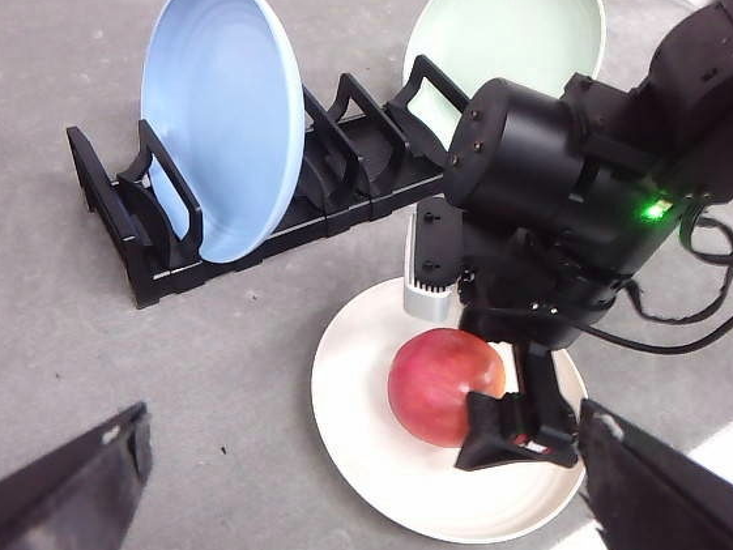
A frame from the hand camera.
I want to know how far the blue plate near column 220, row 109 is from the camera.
45.9 cm
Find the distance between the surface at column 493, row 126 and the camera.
26.6 cm
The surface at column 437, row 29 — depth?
61.0 cm
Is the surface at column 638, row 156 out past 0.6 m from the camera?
No
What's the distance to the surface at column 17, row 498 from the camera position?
8.6 cm
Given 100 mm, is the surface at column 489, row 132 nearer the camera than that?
No
